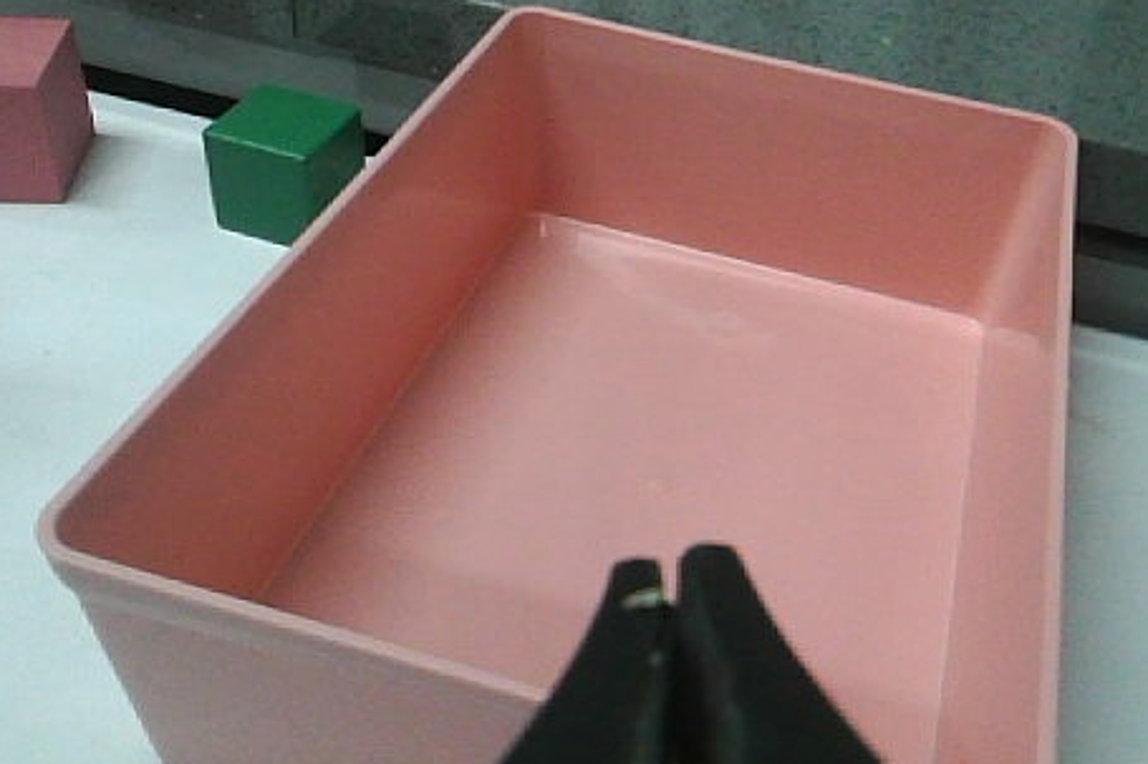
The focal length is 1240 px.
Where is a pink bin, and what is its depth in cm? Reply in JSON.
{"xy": [657, 293], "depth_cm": 54.6}
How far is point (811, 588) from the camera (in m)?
0.426
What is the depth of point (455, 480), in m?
0.447
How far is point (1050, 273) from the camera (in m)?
0.439
